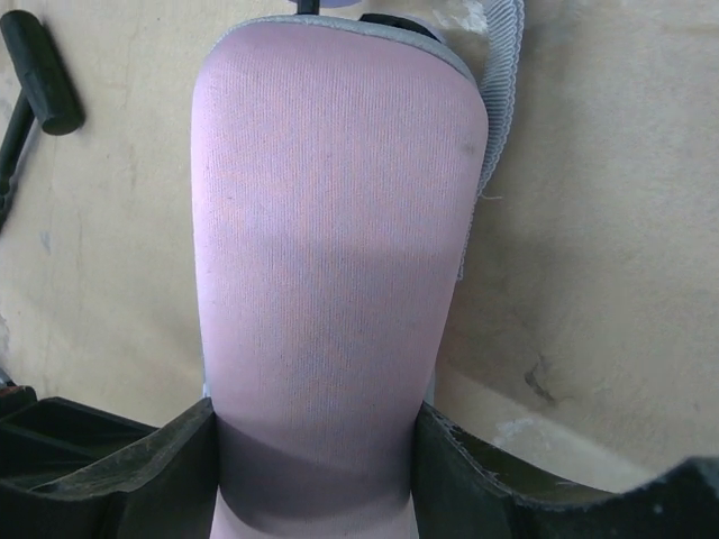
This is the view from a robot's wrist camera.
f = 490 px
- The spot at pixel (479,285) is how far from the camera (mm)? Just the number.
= 159
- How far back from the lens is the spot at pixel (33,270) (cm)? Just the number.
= 36.3
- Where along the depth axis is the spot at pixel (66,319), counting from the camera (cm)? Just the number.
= 34.4
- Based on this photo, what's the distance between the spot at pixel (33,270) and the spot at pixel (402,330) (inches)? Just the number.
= 14.3
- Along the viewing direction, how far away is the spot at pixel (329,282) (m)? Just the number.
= 0.109
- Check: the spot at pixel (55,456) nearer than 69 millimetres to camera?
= nope
